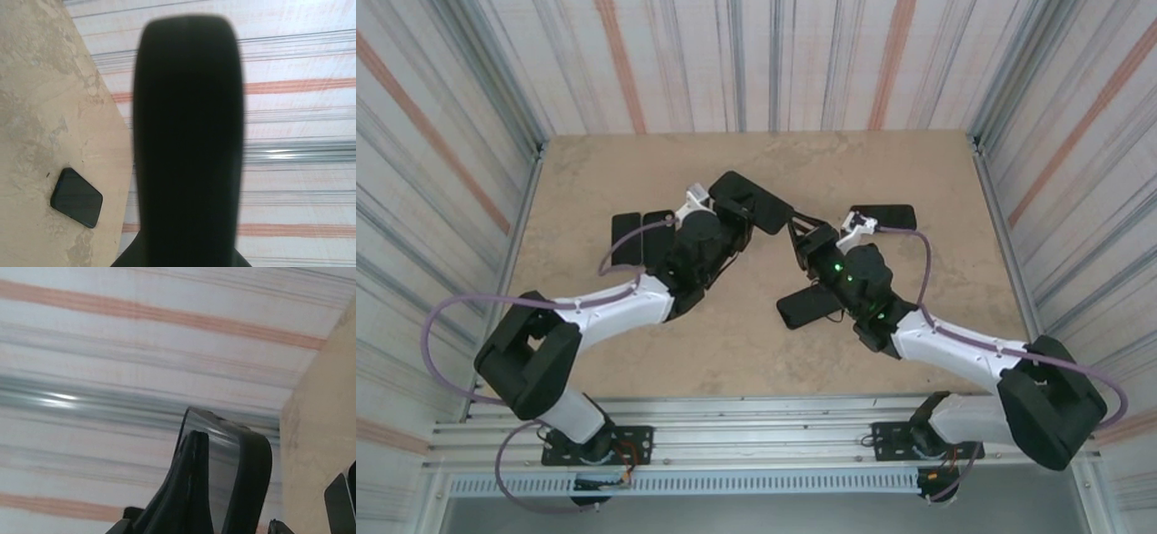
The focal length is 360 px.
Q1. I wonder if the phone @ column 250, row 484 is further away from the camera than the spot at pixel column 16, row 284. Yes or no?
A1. no

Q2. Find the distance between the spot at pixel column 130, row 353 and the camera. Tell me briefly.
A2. The camera is 74.5 cm from the spot at pixel column 130, row 353.

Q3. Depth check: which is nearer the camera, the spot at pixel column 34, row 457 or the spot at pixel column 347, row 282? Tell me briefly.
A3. the spot at pixel column 347, row 282

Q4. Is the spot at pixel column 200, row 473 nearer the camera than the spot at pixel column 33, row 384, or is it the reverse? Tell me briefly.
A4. The nearer one is the spot at pixel column 200, row 473.

